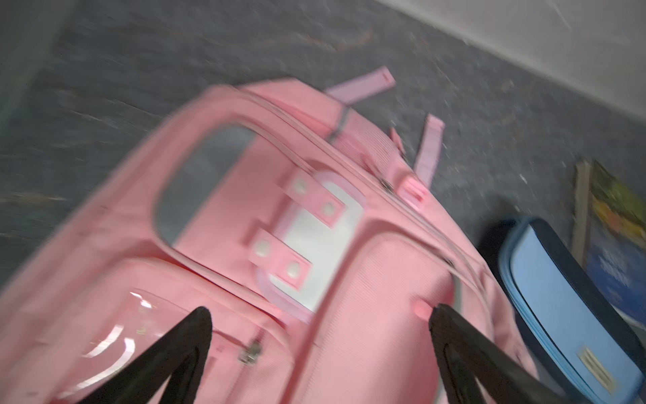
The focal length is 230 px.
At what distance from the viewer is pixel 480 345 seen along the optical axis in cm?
6.7

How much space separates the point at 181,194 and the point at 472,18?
533 millimetres

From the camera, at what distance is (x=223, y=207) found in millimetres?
180

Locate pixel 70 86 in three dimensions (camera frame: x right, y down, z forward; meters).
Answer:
(-0.258, -0.101, 0.230)

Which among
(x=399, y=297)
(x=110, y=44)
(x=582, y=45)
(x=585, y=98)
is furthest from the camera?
(x=585, y=98)

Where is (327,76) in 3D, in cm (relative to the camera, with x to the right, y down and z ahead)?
(0.7, -14.9, 31.0)

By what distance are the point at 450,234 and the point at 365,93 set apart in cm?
20.5

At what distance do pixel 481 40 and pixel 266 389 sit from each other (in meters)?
0.577

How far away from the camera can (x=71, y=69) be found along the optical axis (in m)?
0.234

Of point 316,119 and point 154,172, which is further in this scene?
point 316,119

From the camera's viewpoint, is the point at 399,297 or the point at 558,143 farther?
the point at 558,143

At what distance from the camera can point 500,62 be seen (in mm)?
415

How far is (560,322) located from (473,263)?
6.67 inches

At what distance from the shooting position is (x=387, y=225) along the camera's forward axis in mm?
211

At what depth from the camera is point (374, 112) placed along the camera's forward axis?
31.7 cm

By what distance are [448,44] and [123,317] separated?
0.529 metres

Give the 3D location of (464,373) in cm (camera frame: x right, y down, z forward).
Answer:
(4.9, 5.8, 7.8)

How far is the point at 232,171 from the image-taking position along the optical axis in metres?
0.188

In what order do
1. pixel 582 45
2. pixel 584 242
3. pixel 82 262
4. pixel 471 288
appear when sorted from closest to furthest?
pixel 82 262 < pixel 471 288 < pixel 584 242 < pixel 582 45

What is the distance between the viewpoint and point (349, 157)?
0.234 m

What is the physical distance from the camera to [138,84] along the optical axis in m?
0.247

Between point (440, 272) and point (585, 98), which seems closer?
point (440, 272)

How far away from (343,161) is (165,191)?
148 millimetres
